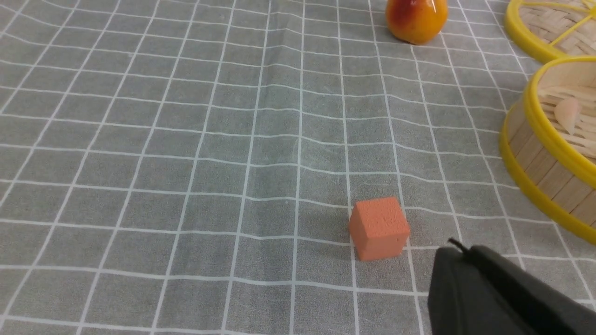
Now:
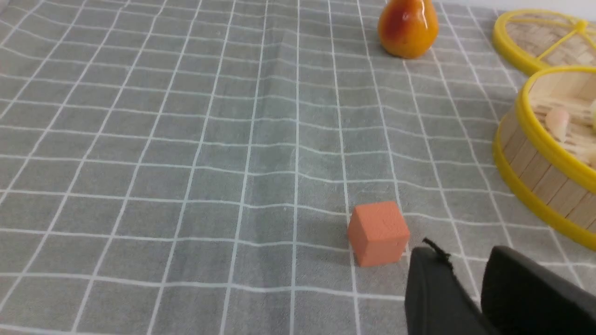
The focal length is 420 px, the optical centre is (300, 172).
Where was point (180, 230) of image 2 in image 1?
[183, 222]
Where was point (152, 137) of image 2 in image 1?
[155, 126]
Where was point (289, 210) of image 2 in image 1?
[290, 203]
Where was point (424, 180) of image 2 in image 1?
[428, 172]
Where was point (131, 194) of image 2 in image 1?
[135, 186]
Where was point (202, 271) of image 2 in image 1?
[204, 264]
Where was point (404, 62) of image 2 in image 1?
[412, 48]
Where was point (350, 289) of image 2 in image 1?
[350, 284]
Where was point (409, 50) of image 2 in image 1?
[416, 36]
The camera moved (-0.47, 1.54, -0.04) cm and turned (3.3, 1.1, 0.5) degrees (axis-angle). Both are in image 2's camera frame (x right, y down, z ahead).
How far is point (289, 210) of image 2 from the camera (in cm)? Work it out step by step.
Match in image 1: (290, 203)
Lens distortion: small
Without the rotation = (290, 203) rotated by (-3.3, -1.1, -0.5) degrees = (282, 228)
Disparity in y = 228 - 210 = 18 px
Pixels from centre = 228 - 172 = 56 px
Depth = (focal length × move down - pixels from centre × move ahead) / disparity = (420 × 1.54 - 56 × (-0.04)) / 18 = (646.8 - (-2.24)) / 18 = 649.04 / 18 = 36.1 cm
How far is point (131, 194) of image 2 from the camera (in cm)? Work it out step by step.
Match in image 1: (135, 186)
Lens distortion: small
Without the rotation = (135, 186) rotated by (-3.3, -1.1, -0.5) degrees = (125, 212)
Disparity in y = 212 - 194 = 18 px
Pixels from centre = 212 - 172 = 40 px
Depth = (focal length × move down - pixels from centre × move ahead) / disparity = (420 × 1.54 - 40 × (-0.04)) / 18 = (646.8 - (-1.6)) / 18 = 648.4 / 18 = 36.0 cm
